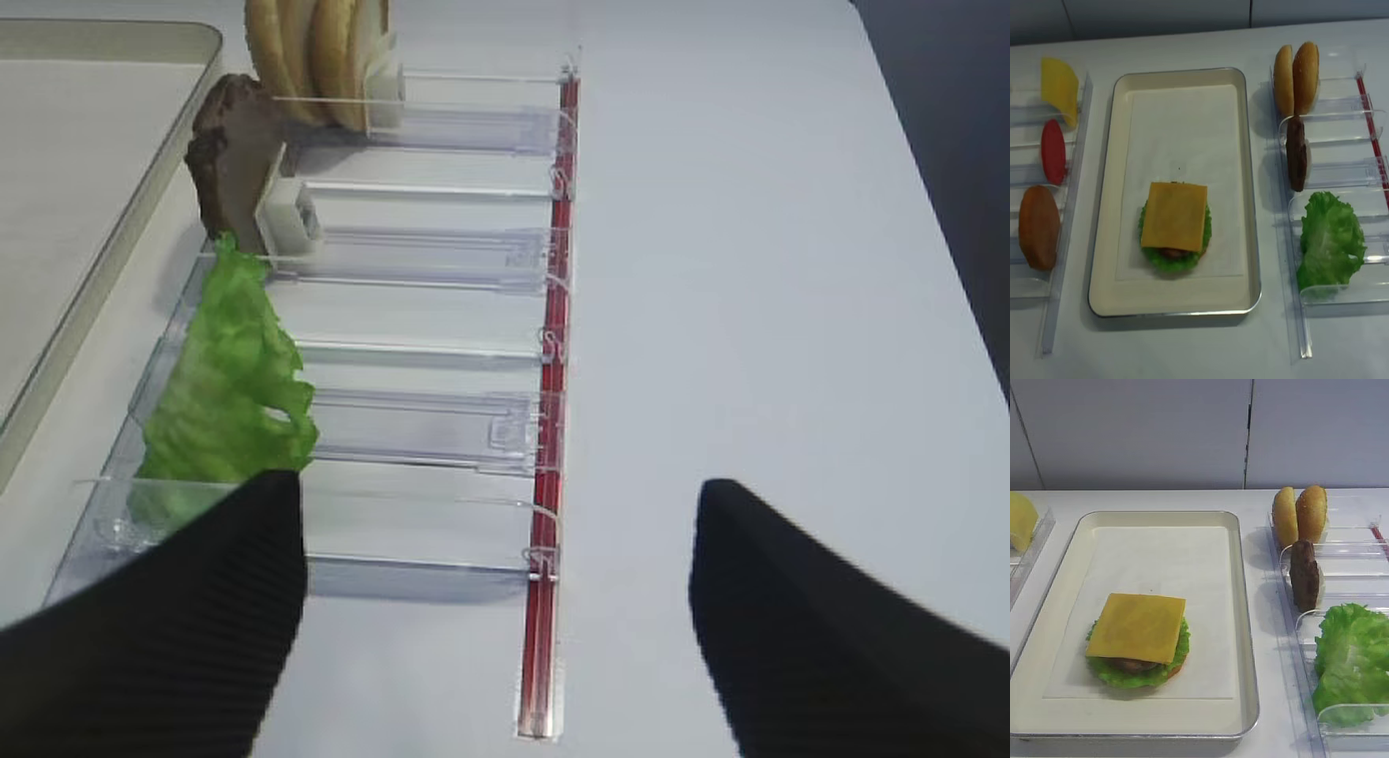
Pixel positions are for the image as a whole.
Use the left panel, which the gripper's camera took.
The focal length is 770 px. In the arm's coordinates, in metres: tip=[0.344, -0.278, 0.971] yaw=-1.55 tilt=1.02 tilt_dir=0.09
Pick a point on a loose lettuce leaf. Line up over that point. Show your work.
Loose lettuce leaf: at (220, 397)
Where the gripper would land: (558, 736)
Offset right in the picture ≈ -0.117 m
Offset up in the picture ≈ 0.103 m
Picture right, in the arm's axes = (cos(yaw), sin(yaw)) = (cos(-1.55), sin(-1.55)) = (0.021, -1.000)
Picture up, in the arm's axes = (-sin(yaw), cos(yaw)) = (1.000, 0.021)
Move = offset right · picture right + offset up · picture up = -0.117 · (0.021, -1.000) + 0.103 · (1.000, 0.021) = (0.101, 0.119) m
Goal = tip + move = (0.344, -0.278) + (0.101, 0.119) = (0.445, -0.159) m
Distance to move = √(0.101² + 0.119²) = 0.156 m
Already lined up (within 0.02 m)? 0.156 ≥ 0.02, so no
